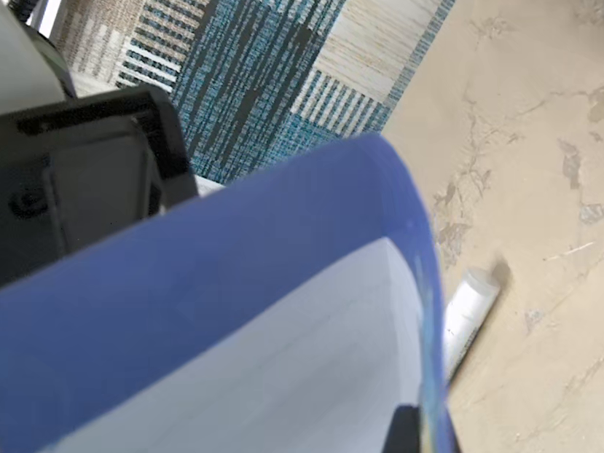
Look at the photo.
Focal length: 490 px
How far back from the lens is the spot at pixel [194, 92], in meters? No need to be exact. 0.68m
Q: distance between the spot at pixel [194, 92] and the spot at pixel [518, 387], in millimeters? 542mm
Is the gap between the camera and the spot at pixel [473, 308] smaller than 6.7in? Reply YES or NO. NO
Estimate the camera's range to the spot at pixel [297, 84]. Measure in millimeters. 671mm
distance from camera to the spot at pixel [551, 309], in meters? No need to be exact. 0.27m
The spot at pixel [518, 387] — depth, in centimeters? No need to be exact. 28cm
